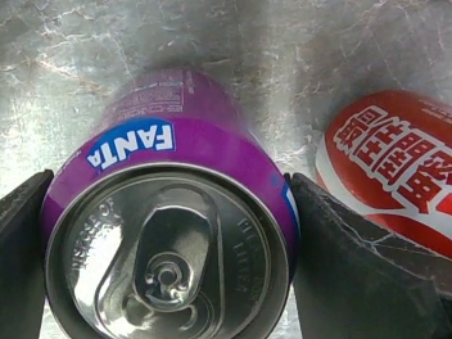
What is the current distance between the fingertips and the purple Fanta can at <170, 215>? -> 0.05 m away.
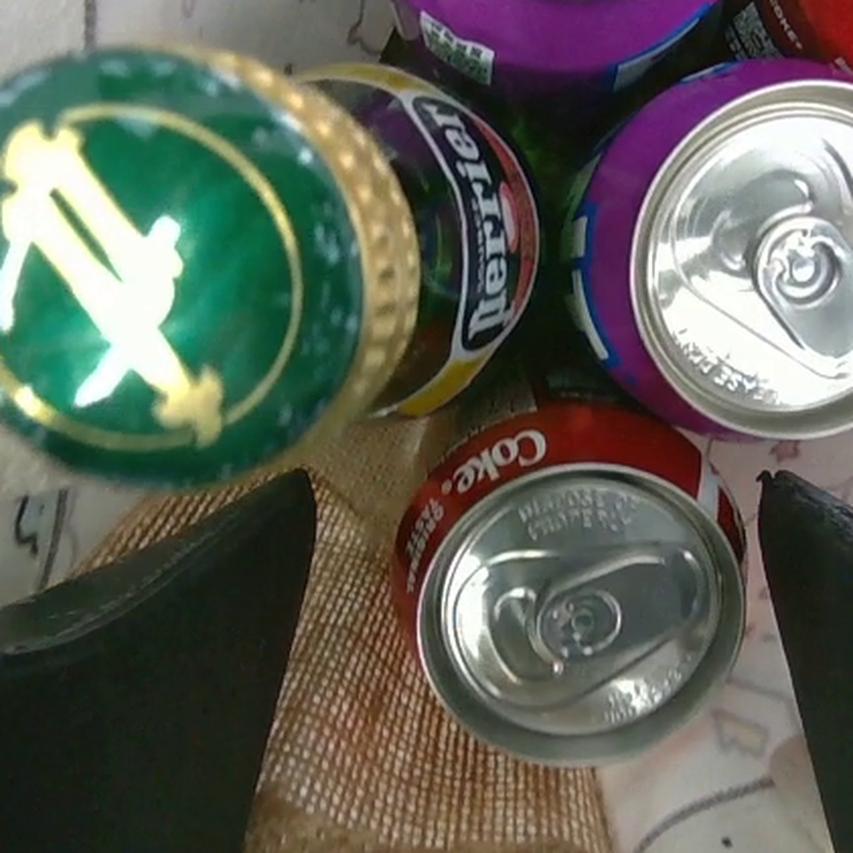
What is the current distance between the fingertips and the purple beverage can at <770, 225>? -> 0.06 m away.
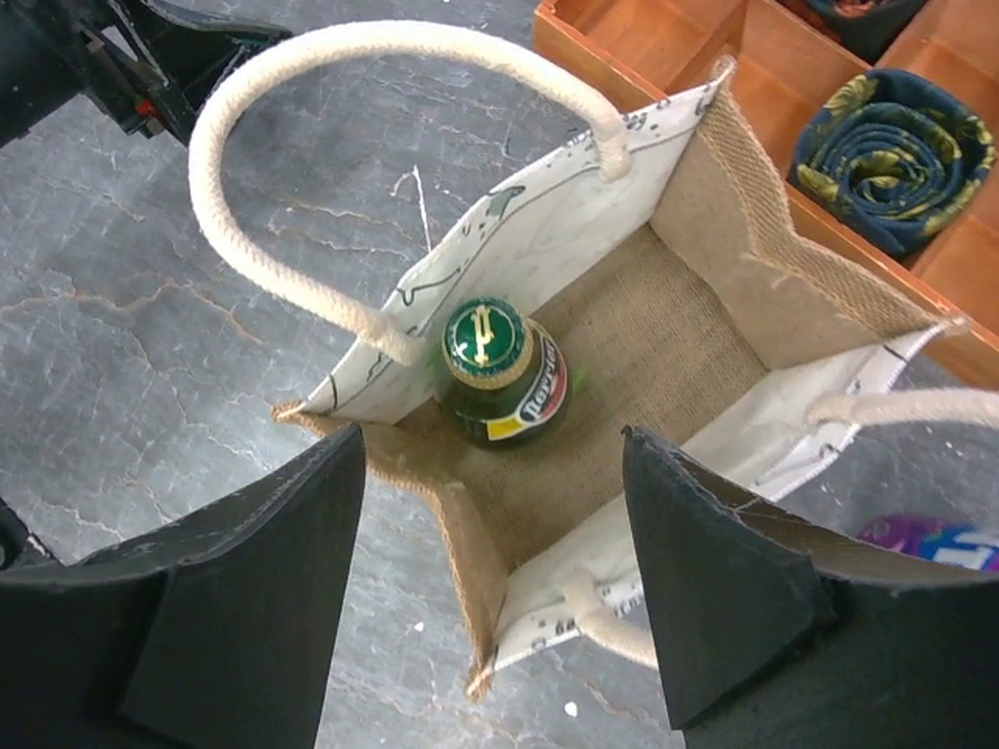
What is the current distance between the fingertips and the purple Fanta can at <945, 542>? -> 0.28 m away.
